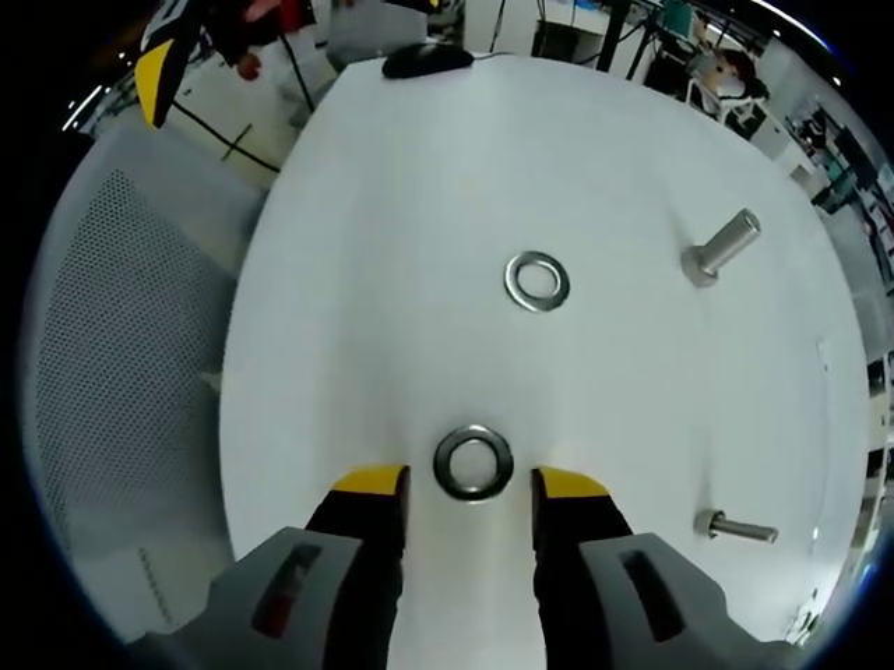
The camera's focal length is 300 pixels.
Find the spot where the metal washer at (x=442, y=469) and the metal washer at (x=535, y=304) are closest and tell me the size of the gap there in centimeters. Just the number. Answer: 6
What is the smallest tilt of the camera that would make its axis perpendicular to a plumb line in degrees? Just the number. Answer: 72
